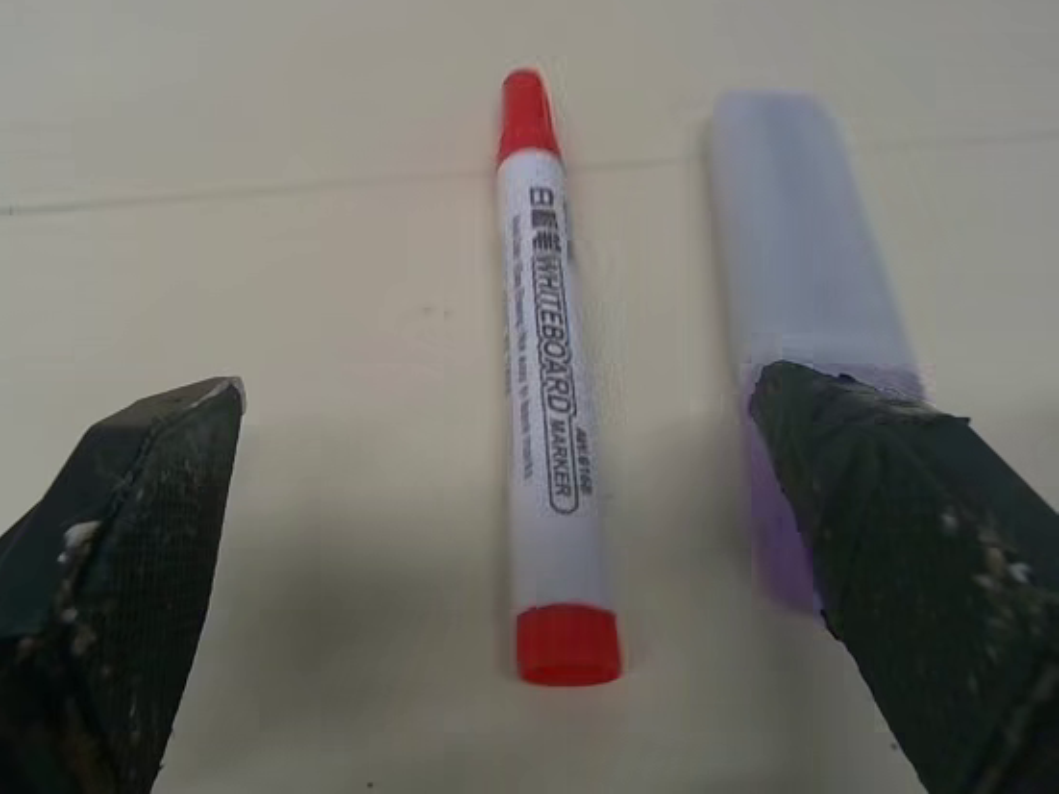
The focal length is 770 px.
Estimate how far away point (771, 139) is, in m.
0.161
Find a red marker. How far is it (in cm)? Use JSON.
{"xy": [552, 375], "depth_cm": 12.7}
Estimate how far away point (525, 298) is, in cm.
13.7
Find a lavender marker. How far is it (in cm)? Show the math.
Pixel: (798, 287)
Endpoints: (728, 359), (905, 336)
Span in the image = sqrt((905 - 728)^2 + (359 - 336)^2) = 178 px
Real span ≈ 3.1 cm
Depth = focal length * real span / span in the image = 770 * 3.1 / 178 = 13.4 cm
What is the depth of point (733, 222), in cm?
15.3
